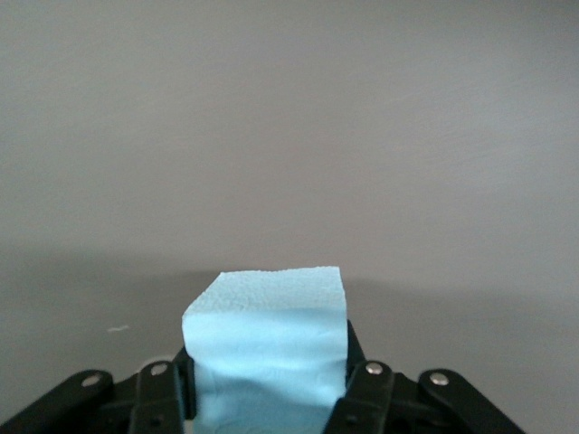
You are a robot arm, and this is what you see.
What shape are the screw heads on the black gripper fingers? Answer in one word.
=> Round
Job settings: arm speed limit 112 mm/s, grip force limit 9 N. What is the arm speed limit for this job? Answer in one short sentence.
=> The arm speed limit is 112 mm/s.
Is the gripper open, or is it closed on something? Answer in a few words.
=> Closed on a light blue block
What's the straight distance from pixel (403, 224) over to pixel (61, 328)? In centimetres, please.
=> Around 24.3 centimetres
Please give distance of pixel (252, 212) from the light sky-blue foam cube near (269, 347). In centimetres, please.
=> Around 12.7 centimetres
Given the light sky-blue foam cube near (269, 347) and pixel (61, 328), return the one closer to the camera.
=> The light sky-blue foam cube near (269, 347)
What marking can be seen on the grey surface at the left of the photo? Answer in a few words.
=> A small pale streak
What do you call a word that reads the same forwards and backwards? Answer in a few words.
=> A palindrome
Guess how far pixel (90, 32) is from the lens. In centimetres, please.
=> Around 22.3 centimetres
